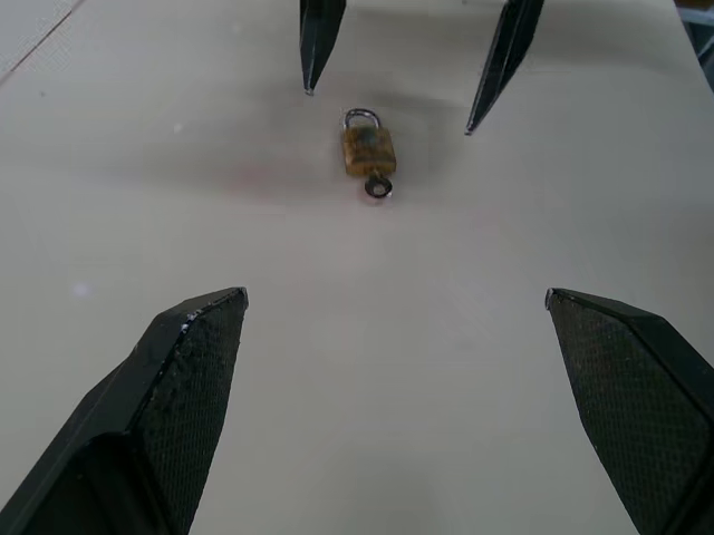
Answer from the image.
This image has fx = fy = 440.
[INFO] the padlock depth (from camera): 19.6 cm.
[INFO] the padlock - width: 2.1 cm.
